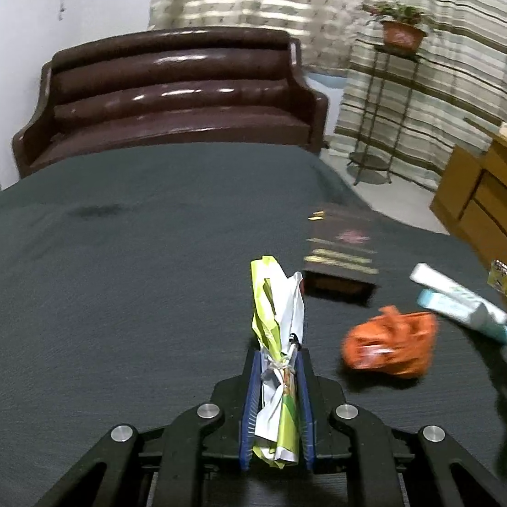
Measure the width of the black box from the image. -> About 0.05 m
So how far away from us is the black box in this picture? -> About 0.19 m
